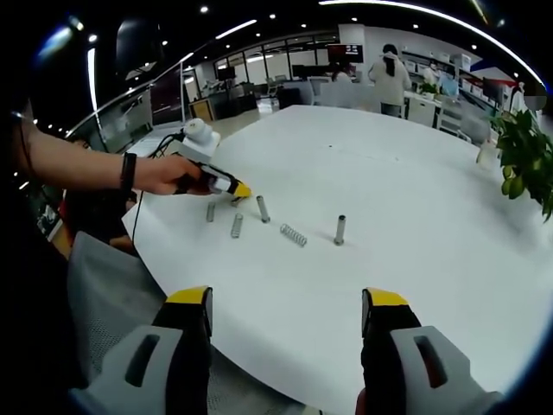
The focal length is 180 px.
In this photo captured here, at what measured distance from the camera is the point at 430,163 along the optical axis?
431 millimetres

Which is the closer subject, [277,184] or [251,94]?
[277,184]

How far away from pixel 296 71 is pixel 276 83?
68.6cm

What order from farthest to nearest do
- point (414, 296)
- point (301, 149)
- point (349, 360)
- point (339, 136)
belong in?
point (339, 136), point (301, 149), point (414, 296), point (349, 360)

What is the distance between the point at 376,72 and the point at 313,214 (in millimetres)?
2415

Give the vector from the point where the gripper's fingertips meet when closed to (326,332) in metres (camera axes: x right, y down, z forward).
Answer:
(0.050, 0.092, 0.066)

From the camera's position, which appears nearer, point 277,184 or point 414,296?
point 414,296

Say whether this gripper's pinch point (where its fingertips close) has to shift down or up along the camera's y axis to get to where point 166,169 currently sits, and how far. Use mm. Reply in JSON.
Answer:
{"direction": "up", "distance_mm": 135}

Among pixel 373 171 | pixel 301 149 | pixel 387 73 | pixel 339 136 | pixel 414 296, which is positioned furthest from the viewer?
pixel 387 73

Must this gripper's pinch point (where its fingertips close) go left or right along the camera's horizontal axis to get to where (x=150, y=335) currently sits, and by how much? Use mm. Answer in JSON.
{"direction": "left", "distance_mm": 59}

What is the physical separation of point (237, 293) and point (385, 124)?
90.7 cm

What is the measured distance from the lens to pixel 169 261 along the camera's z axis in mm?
303

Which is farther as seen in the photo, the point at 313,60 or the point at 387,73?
the point at 313,60

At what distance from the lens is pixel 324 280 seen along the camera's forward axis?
24.7 centimetres

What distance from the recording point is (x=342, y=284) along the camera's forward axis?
237mm

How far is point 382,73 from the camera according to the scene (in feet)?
4.989

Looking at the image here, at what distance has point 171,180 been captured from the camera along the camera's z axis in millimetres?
282

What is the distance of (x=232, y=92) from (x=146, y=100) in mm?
2878

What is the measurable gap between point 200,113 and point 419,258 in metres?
5.511

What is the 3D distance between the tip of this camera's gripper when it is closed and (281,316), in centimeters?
12.0

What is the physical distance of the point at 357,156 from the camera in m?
0.488

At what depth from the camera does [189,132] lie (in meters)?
0.263

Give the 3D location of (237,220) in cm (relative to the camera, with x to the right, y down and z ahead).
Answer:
(-9.3, 1.9, 35.8)

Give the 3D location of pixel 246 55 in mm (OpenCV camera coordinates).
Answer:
(-1151, -4843, 4072)

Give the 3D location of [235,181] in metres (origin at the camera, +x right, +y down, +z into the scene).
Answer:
(-0.096, -0.061, 0.354)

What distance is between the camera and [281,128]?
74.6 centimetres

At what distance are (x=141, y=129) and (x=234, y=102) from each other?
3.082 metres
